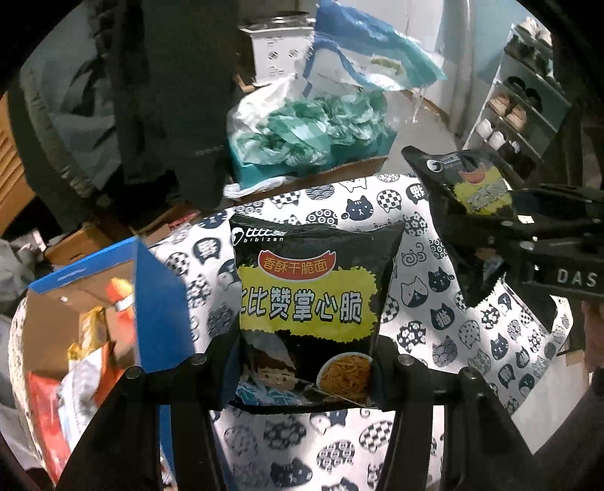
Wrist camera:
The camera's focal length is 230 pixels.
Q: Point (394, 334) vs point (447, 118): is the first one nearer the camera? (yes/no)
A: Yes.
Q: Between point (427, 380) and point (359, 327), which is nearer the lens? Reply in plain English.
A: Looking at point (359, 327) and point (427, 380), the camera sits closer to point (427, 380).
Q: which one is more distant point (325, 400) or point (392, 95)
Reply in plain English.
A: Of the pair point (325, 400) and point (392, 95), the one farther out is point (392, 95).
